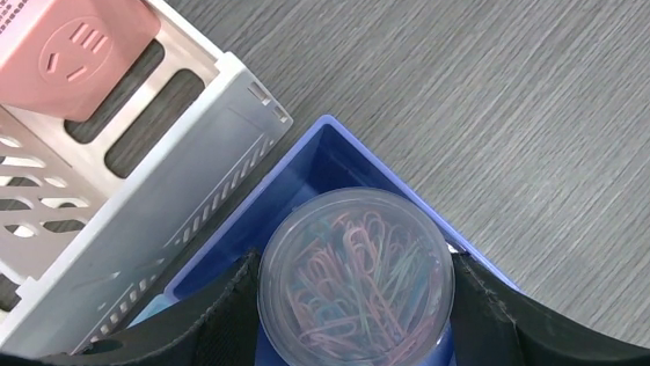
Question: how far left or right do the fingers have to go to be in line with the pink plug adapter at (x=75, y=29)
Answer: The side-to-side move that centers the gripper on the pink plug adapter at (x=75, y=29) is 10.0 cm left.

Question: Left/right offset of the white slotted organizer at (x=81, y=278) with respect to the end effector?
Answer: With respect to the gripper tips, the lateral displacement of the white slotted organizer at (x=81, y=278) is 8.3 cm left.

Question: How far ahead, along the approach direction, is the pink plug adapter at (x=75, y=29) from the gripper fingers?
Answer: The approach-axis offset between the TCP and the pink plug adapter at (x=75, y=29) is 6.8 cm.

